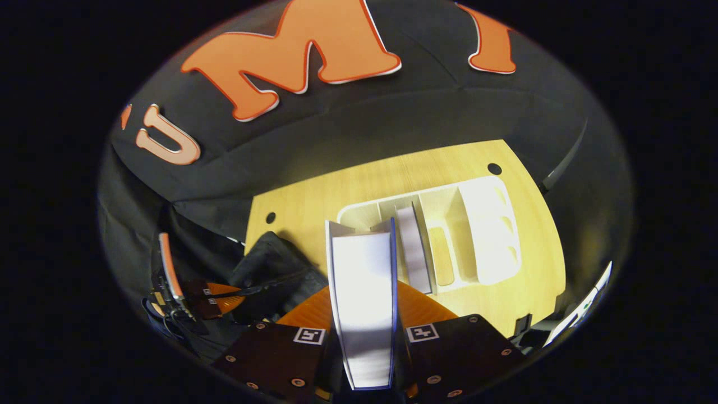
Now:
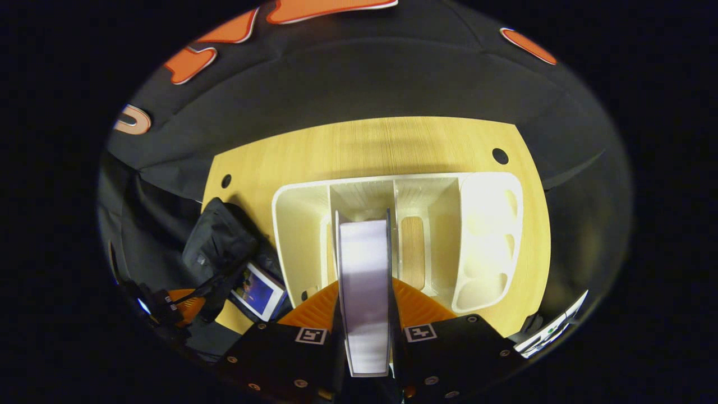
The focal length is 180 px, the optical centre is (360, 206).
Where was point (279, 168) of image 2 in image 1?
[321, 203]
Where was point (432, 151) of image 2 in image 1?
[438, 171]
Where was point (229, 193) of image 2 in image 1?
[275, 228]
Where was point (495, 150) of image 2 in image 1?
[489, 165]
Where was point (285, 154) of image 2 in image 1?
[325, 192]
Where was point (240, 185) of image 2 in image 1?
[286, 221]
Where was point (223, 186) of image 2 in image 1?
[268, 222]
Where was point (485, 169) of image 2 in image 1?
[483, 180]
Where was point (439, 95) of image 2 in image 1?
[436, 130]
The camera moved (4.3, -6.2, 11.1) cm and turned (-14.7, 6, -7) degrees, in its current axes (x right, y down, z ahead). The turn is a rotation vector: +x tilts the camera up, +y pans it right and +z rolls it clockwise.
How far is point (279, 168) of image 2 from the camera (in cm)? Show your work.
Same point in image 1: (321, 203)
Lens distortion: too large to triangulate
Depth by eye ≈ 45.5 cm
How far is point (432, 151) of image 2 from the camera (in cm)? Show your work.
Same point in image 1: (438, 171)
Lens distortion: too large to triangulate
Depth by eye ≈ 39.0 cm
